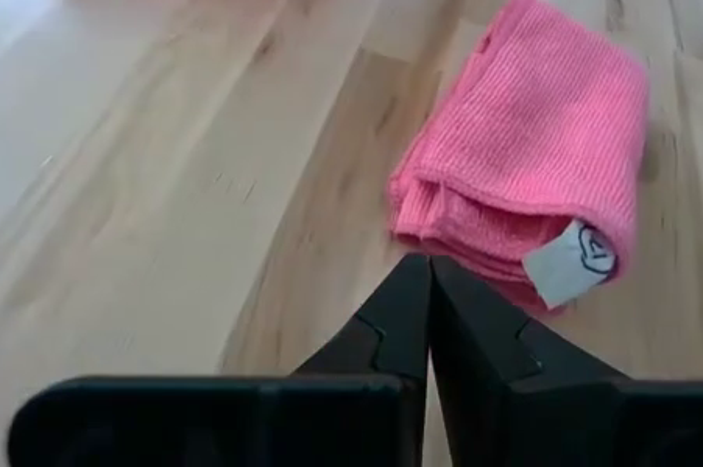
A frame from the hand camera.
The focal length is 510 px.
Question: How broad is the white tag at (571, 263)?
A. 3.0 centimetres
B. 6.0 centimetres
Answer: A

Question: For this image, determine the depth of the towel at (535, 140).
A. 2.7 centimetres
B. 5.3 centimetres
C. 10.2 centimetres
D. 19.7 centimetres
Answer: D

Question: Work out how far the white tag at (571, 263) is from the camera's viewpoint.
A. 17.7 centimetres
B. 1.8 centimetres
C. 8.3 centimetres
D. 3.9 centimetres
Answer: A

